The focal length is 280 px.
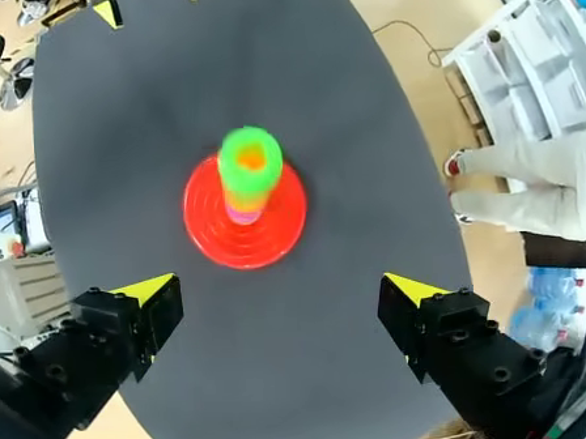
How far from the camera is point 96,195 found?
35.0 centimetres

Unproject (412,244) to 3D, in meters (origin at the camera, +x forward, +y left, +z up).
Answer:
(0.433, -0.199, -0.047)

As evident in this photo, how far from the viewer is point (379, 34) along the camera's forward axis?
124.5cm

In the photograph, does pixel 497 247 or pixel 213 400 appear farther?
pixel 497 247

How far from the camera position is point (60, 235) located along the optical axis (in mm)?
337

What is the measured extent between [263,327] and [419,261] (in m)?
0.27

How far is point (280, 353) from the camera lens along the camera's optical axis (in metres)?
0.39

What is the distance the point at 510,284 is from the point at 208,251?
1.83 metres

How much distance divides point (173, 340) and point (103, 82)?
17.28 inches

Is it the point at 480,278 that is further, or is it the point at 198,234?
the point at 480,278

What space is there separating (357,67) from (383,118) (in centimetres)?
10.5

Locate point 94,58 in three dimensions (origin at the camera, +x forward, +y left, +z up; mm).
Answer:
(343, 367, 280)

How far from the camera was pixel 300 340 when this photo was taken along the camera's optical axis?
1.306 ft

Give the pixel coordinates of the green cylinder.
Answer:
(250, 157)

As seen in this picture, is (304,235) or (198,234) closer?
(198,234)

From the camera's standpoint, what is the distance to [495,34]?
0.84 meters

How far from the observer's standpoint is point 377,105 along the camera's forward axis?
1.408 feet

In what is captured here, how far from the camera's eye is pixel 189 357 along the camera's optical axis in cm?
36.9
